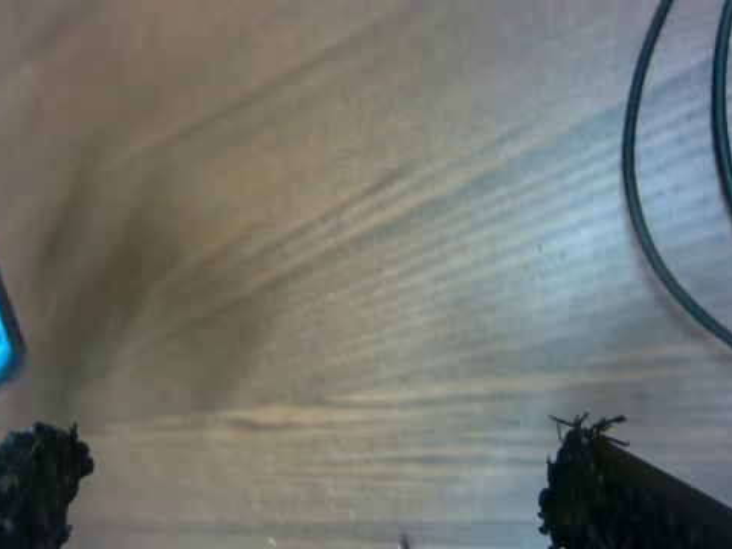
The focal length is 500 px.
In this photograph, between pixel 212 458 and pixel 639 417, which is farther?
pixel 212 458

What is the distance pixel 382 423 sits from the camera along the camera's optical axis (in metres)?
0.284

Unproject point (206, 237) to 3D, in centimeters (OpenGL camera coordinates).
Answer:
(-11.5, 2.7, -34.8)

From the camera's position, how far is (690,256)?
228mm

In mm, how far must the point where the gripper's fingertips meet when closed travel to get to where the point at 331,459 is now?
216

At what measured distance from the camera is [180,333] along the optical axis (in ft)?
1.159

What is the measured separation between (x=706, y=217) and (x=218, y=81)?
0.306m

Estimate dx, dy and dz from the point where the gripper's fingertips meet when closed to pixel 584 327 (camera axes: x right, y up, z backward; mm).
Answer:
(112, 10, -149)

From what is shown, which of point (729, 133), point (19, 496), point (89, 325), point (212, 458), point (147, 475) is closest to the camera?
point (19, 496)

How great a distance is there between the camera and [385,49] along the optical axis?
296 millimetres

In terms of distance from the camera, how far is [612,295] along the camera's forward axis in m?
0.240

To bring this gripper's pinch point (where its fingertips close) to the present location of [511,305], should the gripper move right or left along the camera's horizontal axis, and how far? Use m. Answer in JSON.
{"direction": "right", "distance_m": 0.082}

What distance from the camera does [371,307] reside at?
291mm

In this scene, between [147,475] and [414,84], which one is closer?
[414,84]

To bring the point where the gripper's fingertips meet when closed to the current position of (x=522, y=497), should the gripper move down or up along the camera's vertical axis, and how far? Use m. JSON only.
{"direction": "down", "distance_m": 0.076}

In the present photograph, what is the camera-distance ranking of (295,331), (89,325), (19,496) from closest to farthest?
(19,496) < (295,331) < (89,325)

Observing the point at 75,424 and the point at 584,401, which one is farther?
the point at 75,424

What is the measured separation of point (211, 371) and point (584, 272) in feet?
0.795

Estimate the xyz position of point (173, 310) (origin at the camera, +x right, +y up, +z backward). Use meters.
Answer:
(-0.144, -0.027, -0.359)

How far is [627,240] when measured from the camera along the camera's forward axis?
0.782 feet

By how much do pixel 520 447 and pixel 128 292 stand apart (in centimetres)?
30.4

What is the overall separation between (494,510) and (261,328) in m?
0.171

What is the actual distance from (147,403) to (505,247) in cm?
28.3

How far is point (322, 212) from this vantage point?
0.307 m

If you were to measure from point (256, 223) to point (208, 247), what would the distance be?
0.046 meters

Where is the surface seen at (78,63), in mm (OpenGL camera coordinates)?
(-263, 194, -427)

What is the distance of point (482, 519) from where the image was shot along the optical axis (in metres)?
0.258
